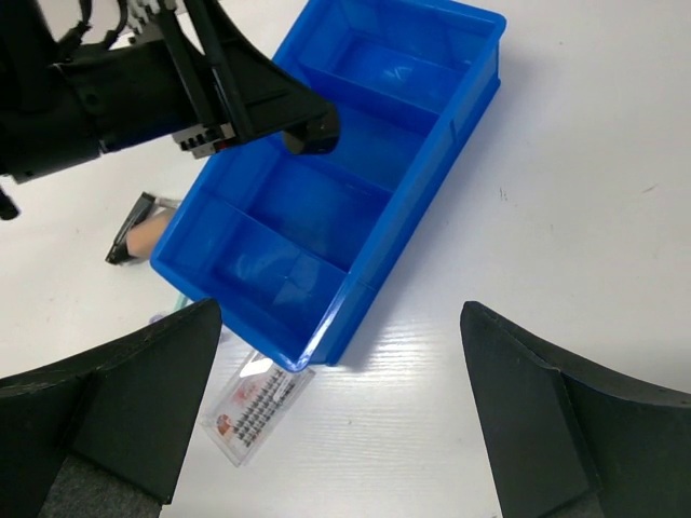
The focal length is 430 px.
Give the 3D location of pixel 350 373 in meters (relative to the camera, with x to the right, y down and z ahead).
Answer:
(-0.005, 0.113, 0.406)

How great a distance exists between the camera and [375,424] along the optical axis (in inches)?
15.27

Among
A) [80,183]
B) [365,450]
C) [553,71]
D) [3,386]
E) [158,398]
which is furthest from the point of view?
[80,183]

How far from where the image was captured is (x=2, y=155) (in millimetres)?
219

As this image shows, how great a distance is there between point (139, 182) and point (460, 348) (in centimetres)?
45.1

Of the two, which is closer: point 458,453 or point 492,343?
point 492,343

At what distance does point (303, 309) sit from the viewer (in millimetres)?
432

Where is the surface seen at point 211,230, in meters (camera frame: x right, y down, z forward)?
(-0.153, -0.027, 0.449)

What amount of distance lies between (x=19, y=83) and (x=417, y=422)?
36.4 centimetres

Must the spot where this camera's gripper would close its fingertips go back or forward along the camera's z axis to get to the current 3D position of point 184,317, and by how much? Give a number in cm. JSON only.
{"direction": "back", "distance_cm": 2.7}

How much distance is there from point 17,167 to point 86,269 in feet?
1.194

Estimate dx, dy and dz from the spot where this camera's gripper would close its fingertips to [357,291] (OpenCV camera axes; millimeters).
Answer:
(8, 12, 217)

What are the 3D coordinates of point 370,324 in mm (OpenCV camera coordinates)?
(15, 66, 411)

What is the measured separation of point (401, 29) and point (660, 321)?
1.184 ft

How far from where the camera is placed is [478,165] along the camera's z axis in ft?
1.363

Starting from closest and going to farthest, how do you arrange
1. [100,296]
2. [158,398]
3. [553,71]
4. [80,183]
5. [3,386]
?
[3,386], [158,398], [553,71], [100,296], [80,183]

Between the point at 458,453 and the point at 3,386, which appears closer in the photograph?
the point at 3,386

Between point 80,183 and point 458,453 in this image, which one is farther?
point 80,183

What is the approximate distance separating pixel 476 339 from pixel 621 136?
1.153 feet

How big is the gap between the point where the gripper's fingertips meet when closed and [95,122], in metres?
0.193

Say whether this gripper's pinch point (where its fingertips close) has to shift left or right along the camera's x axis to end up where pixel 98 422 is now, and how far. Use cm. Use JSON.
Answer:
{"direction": "left", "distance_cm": 4.4}

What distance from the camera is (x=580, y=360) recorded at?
9.1 cm

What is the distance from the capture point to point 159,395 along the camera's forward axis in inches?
4.15

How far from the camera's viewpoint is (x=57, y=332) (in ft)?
1.754

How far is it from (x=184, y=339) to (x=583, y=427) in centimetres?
10.1

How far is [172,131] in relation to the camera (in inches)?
10.85

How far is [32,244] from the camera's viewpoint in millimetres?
589
